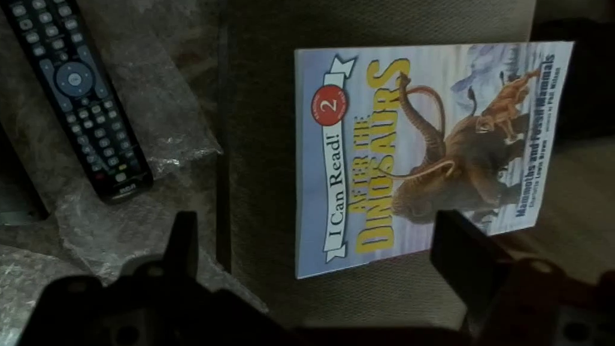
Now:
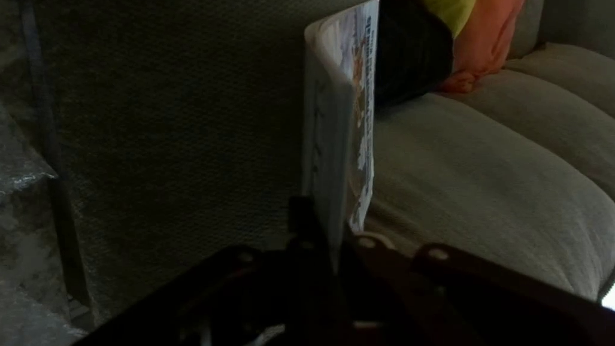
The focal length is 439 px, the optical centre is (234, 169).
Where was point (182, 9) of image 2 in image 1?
[324, 40]
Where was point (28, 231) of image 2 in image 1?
[197, 190]
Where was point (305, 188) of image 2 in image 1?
moved
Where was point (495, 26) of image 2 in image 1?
out of view
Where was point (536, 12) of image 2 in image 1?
out of view
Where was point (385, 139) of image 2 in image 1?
[550, 175]
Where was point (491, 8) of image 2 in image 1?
out of view
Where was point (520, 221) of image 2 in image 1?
out of view
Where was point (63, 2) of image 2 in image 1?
[245, 31]
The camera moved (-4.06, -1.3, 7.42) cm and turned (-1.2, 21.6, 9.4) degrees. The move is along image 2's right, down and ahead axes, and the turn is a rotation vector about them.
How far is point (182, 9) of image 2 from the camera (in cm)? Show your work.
Same point in image 1: (324, 40)
Lens distortion: small
Without the rotation = (324, 40) rotated by (1.2, -21.6, -9.4) degrees = (134, 30)
Disparity in x = 134 - 182 = -48 px
Pixels from centre = 134 - 234 = -100 px
Depth = (focal length × move right - pixels from centre × move ahead) / disparity = (439 × (-4.06) - (-100) × 7.42) / (-48) = (-1782.34 - (-742)) / (-48) = -1040.34 / (-48) = 21.7 cm
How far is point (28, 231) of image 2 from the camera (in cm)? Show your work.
Same point in image 1: (197, 190)
Lens distortion: small
Without the rotation = (197, 190) rotated by (1.2, -21.6, -9.4) degrees = (21, 204)
Disparity in y = 204 - 231 = -27 px
Pixels from centre = 204 - 169 = 35 px
Depth = (focal length × move down - pixels from centre × move ahead) / disparity = (439 × (-1.3) - 35 × 7.42) / (-27) = (-570.7 - 259.7) / (-27) = -830.4 / (-27) = 30.8 cm
